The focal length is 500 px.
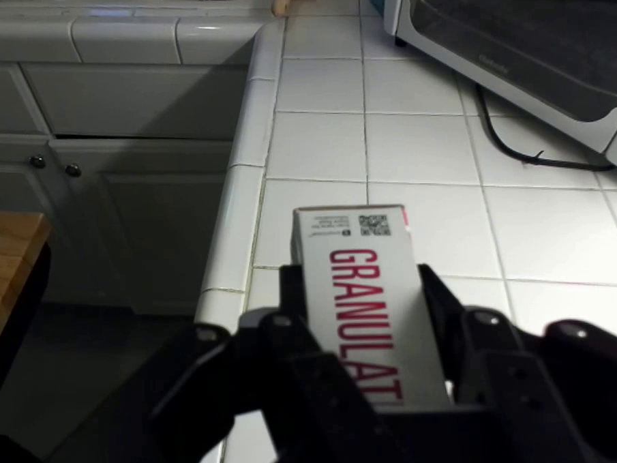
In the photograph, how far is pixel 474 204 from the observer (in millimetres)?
467

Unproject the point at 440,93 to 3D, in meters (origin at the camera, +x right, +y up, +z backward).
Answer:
(0.148, 0.157, -0.586)

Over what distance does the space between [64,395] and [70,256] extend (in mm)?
367

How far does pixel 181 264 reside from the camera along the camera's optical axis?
1.166 meters

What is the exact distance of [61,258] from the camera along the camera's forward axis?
3.897 ft

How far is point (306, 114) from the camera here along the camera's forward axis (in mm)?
562

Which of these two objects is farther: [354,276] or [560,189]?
[560,189]

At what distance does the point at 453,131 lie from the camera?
540mm

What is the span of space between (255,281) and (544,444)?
34.3cm

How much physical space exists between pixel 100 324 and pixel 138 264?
31.0cm

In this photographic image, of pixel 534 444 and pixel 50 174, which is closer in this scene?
pixel 534 444

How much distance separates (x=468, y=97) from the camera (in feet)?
1.909

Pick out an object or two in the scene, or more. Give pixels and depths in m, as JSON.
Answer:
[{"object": "toaster oven", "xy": [506, 69], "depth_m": 0.545}]

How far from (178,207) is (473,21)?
661 mm

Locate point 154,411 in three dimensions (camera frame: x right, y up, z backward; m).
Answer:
(-0.029, -0.034, -0.091)

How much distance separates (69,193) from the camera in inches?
39.57

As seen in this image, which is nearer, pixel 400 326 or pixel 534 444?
pixel 534 444

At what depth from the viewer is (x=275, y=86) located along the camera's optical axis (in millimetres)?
599
